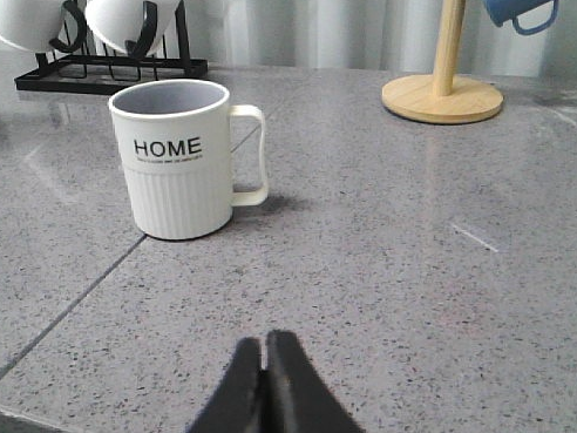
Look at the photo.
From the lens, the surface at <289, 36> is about 80.2 centimetres away.
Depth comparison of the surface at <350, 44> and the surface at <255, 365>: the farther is the surface at <350, 44>.
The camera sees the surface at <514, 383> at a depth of 29.5 centimetres.
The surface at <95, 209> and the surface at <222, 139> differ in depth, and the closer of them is the surface at <222, 139>.
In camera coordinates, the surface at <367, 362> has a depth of 30.8 centimetres.
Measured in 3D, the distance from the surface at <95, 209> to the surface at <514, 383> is 32.5 centimetres.
